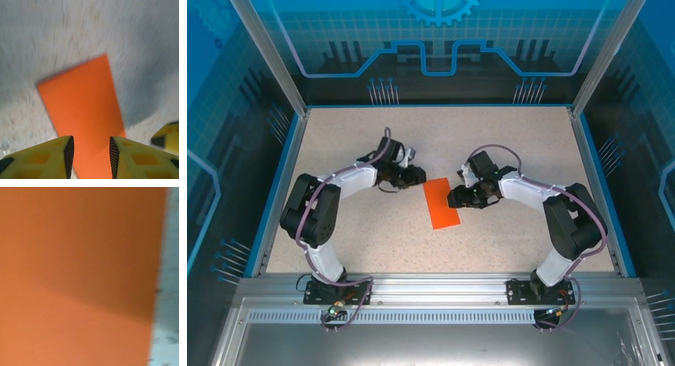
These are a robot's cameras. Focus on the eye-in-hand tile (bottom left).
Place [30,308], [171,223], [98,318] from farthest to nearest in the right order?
1. [30,308]
2. [98,318]
3. [171,223]

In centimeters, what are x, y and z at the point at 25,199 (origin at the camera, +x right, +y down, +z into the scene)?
(-3.2, -3.8, 14.6)

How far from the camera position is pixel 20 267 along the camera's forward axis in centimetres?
15.3

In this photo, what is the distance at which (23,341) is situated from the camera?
0.521ft

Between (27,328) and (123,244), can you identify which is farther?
(27,328)

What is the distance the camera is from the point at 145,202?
0.117 metres

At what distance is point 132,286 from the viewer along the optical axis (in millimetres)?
123

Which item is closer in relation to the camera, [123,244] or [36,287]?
[123,244]

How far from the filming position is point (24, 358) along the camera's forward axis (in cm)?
16.0

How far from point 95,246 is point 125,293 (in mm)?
25

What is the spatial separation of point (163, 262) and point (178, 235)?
0.038 feet

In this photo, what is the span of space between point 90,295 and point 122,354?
3.1cm

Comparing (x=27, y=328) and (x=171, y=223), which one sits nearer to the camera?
(x=171, y=223)

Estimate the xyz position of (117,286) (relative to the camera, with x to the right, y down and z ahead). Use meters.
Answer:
(0.012, 0.005, 0.127)

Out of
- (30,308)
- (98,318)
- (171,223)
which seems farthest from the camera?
(30,308)

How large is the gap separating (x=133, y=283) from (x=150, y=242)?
0.060ft

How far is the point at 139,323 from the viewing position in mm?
123

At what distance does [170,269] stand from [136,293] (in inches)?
0.69

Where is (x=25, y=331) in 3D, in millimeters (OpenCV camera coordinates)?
(-36, 31, 157)

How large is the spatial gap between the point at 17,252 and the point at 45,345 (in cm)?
5.2

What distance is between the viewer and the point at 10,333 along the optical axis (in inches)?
6.42

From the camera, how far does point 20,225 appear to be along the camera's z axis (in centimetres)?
15.0

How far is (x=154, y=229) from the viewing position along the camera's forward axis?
0.116 metres
